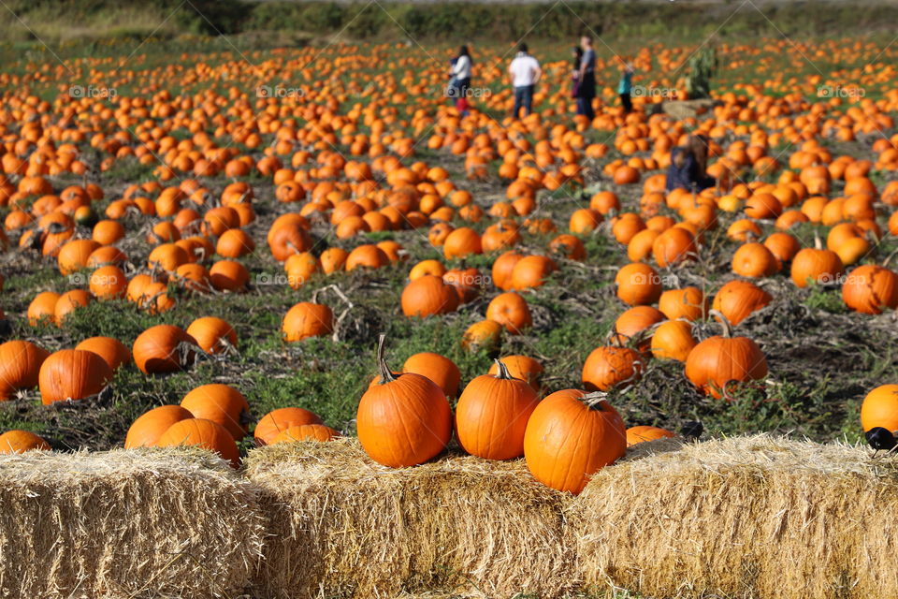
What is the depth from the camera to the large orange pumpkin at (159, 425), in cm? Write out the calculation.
Opposite edges: (124, 447), (181, 407)
True size across the line of sight ≈ 39.9 cm
Size in the image = √((181 - 124)² + (447 - 407)²) = 70 px
Focal length ≈ 1660 px
Depth = focal length · true size / size in the image = 1660 · 39.9 / 70 = 946.2 cm
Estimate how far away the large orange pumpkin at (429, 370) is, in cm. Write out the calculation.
Opposite edges: (407, 358), (459, 389)
True size across the line of sight ≈ 38.5 cm
Size in the image = √((459 - 407)² + (389 - 358)²) = 61 px
Depth = focal length · true size / size in the image = 1660 · 38.5 / 61 = 1047.7 cm
